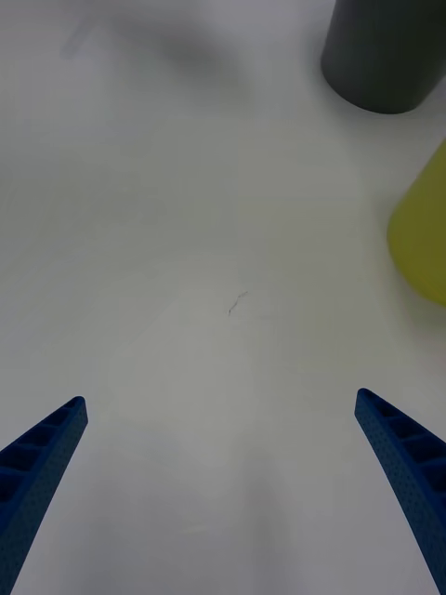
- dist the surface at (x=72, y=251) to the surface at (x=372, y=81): 42.0 centimeters
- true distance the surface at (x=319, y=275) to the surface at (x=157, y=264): 16.6 centimeters
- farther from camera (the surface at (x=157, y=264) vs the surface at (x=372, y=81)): The surface at (x=372, y=81)
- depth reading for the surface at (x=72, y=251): 35.3 centimeters
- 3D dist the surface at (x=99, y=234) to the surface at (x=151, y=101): 19.8 centimeters
